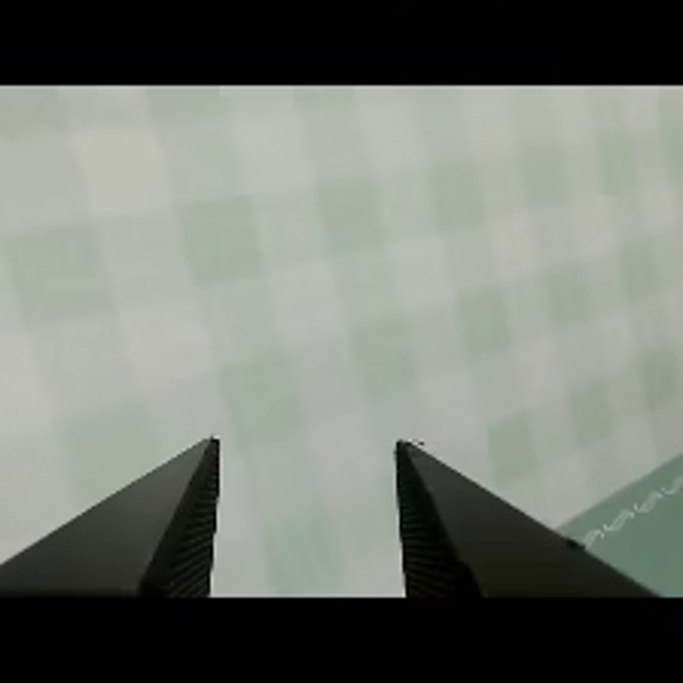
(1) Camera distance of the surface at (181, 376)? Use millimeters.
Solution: 336
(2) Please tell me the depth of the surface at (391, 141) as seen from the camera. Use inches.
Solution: 15.9
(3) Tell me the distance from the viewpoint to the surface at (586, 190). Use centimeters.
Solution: 49.0
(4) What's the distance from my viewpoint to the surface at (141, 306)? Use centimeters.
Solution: 32.8
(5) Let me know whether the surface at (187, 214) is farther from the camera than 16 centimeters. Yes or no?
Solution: yes
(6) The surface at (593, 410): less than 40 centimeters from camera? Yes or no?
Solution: no
